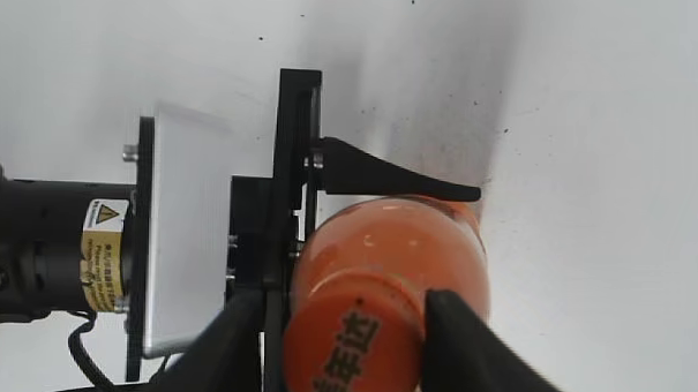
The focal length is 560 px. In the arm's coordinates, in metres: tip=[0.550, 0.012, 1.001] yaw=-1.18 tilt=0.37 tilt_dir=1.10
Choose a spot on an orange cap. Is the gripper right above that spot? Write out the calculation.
Orange cap: pixel (354, 334)
Going straight down, the gripper lands at: (343, 334)
Offset right in the image ~ 0.003 m
Offset up in the image ~ 0.003 m
Image right, in the arm's axes = (cos(yaw), sin(yaw)) = (cos(-1.18), sin(-1.18)) = (0.381, -0.925)
Image up, in the arm's axes = (-sin(yaw), cos(yaw)) = (0.925, 0.381)
Move = offset right * image right + offset up * image up = 0.003 * (0.381, -0.925) + 0.003 * (0.925, 0.381) = (0.004, -0.002) m
Goal = tip + move = (0.550, 0.012) + (0.004, -0.002) = (0.554, 0.010) m
Distance to move = sqrt(0.004**2 + (-0.002)**2) = 0.004 m
Lined up (within 0.02 m)? 0.004 < 0.02, so yes
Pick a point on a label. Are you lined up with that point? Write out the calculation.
Label: pixel (100, 277)
Going straight down, the gripper lands at: (343, 334)
Offset right in the image ~ -0.113 m
Offset up in the image ~ -0.013 m (as if seen from straight overhead; perspective puts the point's pixel above the landing spot)
Image right, in the arm's axes = (cos(yaw), sin(yaw)) = (cos(-1.18), sin(-1.18)) = (0.381, -0.925)
Image up, in the arm's axes = (-sin(yaw), cos(yaw)) = (0.925, 0.381)
Move = offset right * image right + offset up * image up = -0.113 * (0.381, -0.925) + (-0.013) * (0.925, 0.381) = (-0.055, 0.100) m
Goal = tip + move = (0.550, 0.012) + (-0.055, 0.100) = (0.495, 0.112) m
Distance to move = sqrt((-0.055)**2 + 0.100**2) = 0.114 m
Lined up (within 0.02 m)? 0.114 >= 0.02, so no
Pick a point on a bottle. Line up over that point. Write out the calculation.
Bottle: pixel (375, 314)
Going straight down, the gripper lands at: (343, 334)
Offset right in the image ~ 0.007 m
Offset up in the image ~ 0.007 m
Image right, in the arm's axes = (cos(yaw), sin(yaw)) = (cos(-1.18), sin(-1.18)) = (0.381, -0.925)
Image up, in the arm's axes = (-sin(yaw), cos(yaw)) = (0.925, 0.381)
Move = offset right * image right + offset up * image up = 0.007 * (0.381, -0.925) + 0.007 * (0.925, 0.381) = (0.009, -0.004) m
Goal = tip + move = (0.550, 0.012) + (0.009, -0.004) = (0.559, 0.008) m
Distance to move = sqrt(0.009**2 + (-0.004)**2) = 0.010 m
Lined up to begin with (within 0.02 m)? 0.010 < 0.02, so yes
